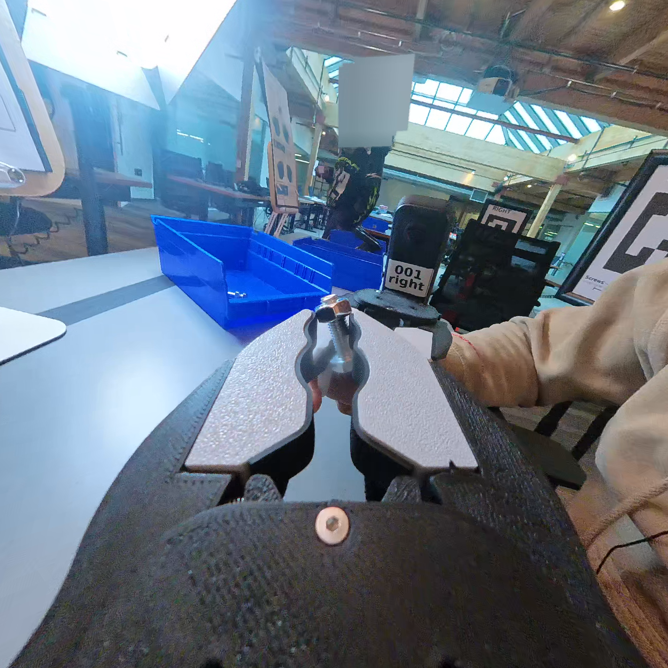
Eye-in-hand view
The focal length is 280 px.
How far from the camera would you say the nutted bolt seen at (338, 343) is, in metres? Roughly is fine. Tell me briefly.
Answer: Approximately 0.14 meters.
How far from the camera would you say the spot at (54, 96) is, in metres? Roughly is fine. Tell me briefly.
Answer: Approximately 0.46 meters.
How far from the camera would you say the spot at (71, 62) is, in metres? Roughly is fine. Tell me briefly.
Answer: Approximately 0.41 meters.
How far from the camera would you say the spot at (109, 279) is, in metres? Roughly is fine. Tell me briefly.
Answer: Approximately 0.47 meters.
How far from the camera would you say the spot at (16, 477) is, in metres? Roughly is fine. Tell me briefly.
Answer: Approximately 0.18 meters.
How far from the camera would you say the spot at (201, 275) is, in metres? Roughly is fine. Tell me briefly.
Answer: Approximately 0.42 meters.
